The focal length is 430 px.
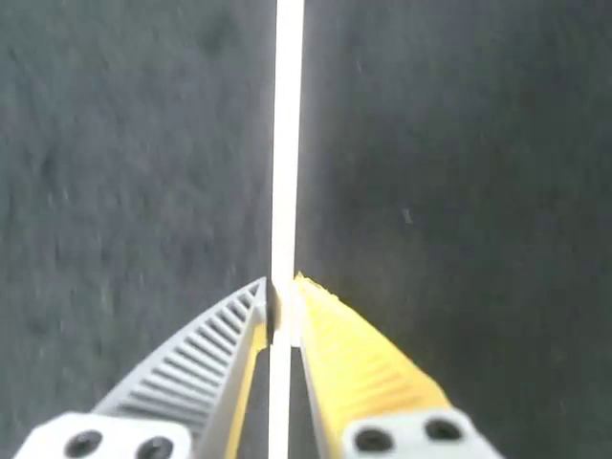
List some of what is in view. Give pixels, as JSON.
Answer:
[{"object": "thin pale strip", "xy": [288, 133]}]

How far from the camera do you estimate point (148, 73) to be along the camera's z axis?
0.465ft

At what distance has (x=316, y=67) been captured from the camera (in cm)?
14.1

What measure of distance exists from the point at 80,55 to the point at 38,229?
65 millimetres

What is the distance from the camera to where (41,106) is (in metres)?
0.145

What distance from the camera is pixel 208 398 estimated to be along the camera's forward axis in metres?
0.085

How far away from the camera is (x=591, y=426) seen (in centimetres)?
19.1

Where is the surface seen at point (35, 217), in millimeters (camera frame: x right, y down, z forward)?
(-94, -2, 159)

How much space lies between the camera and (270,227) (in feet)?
0.523

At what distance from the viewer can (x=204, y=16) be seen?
136 mm

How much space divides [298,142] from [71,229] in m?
0.089

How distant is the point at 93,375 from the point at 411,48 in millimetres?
176

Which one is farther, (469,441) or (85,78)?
(85,78)

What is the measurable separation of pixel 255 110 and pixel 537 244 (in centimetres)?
11.4

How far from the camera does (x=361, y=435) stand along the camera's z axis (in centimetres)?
7.3

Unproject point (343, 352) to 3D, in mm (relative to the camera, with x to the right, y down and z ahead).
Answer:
(11, 29, 99)

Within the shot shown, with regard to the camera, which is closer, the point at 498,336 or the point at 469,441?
the point at 469,441
